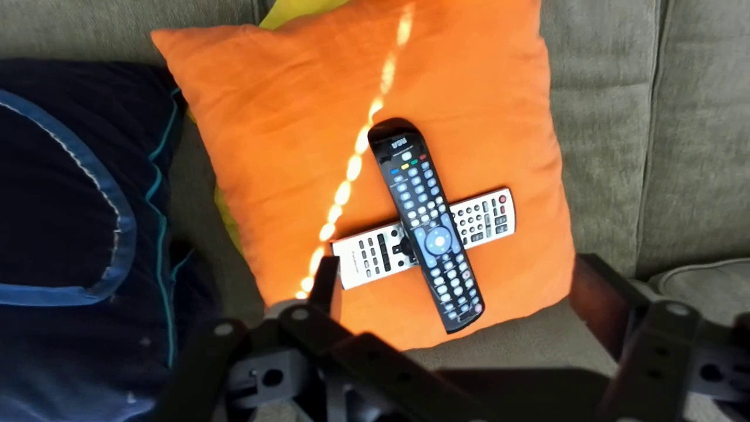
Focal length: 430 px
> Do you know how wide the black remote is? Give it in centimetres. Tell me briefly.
Something like 4.2 cm.
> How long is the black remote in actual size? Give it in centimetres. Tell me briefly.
Roughly 19.9 cm at its longest.
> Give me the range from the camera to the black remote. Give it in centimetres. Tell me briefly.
Approximately 37.0 cm.
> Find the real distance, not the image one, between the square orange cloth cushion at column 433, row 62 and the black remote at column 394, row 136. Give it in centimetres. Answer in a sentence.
It comes to 7.8 cm.
